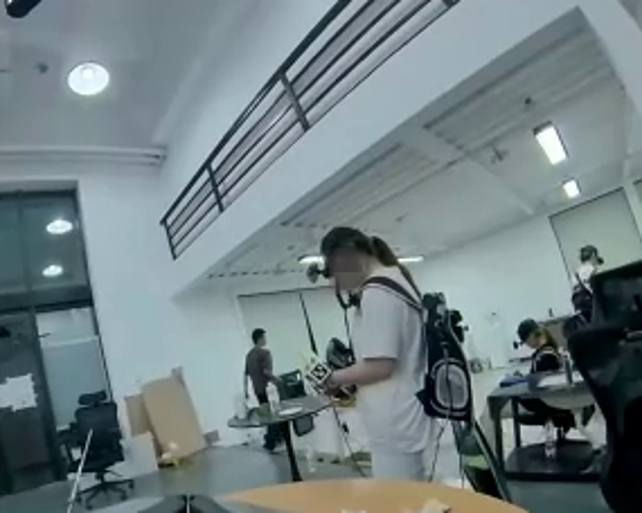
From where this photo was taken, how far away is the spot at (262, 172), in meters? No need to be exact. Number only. 3.35
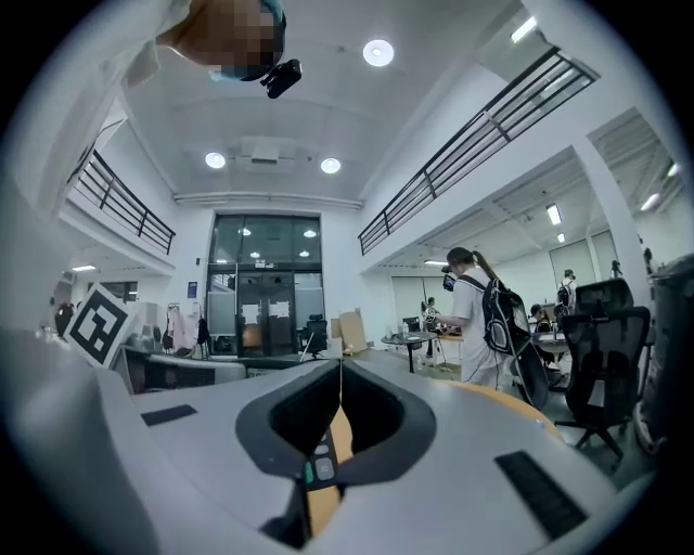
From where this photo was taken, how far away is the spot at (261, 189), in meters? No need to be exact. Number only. 4.29
